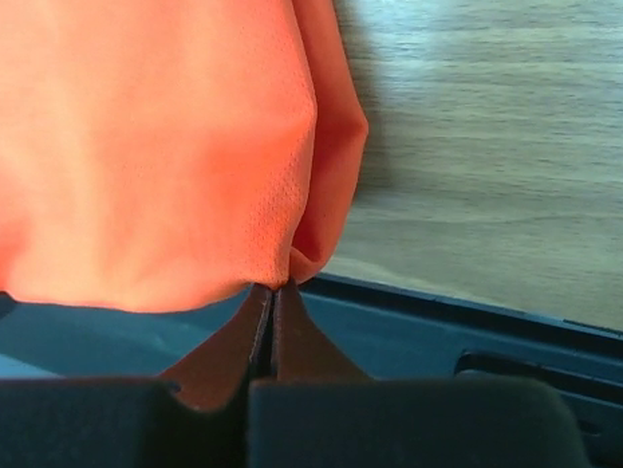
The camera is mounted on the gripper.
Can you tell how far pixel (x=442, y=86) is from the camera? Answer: 15.0 cm.
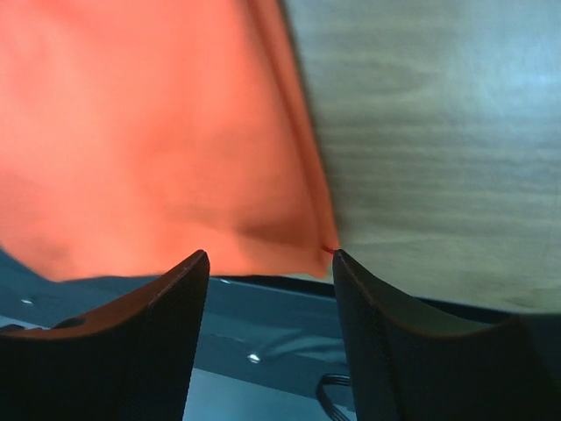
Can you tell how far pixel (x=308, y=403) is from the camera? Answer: 28.7 cm.
